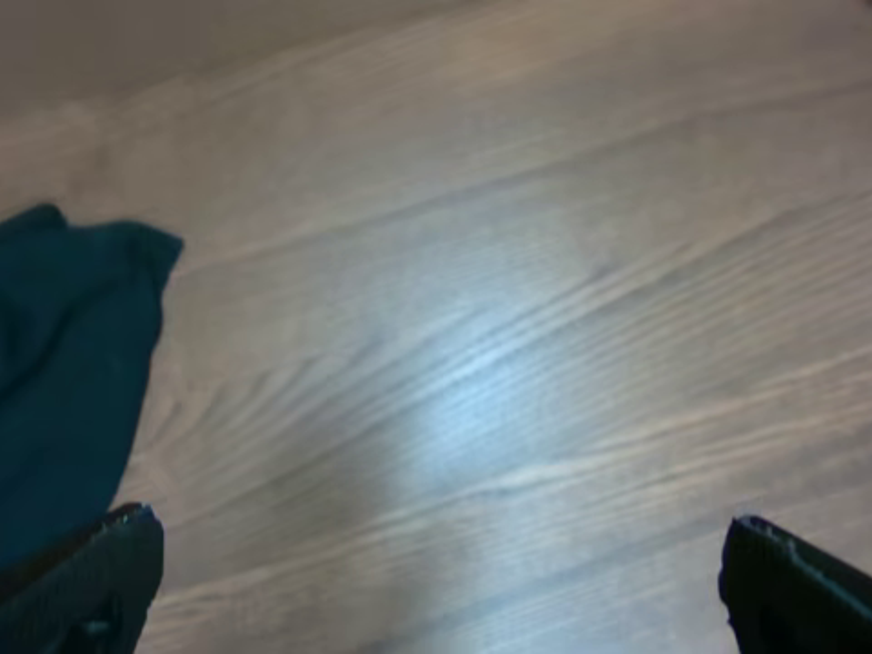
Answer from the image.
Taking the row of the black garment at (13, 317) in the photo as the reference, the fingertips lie below it.
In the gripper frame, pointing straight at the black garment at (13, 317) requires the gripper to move down.
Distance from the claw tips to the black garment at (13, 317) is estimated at 42.5 cm.
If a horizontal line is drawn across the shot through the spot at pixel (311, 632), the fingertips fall above it.
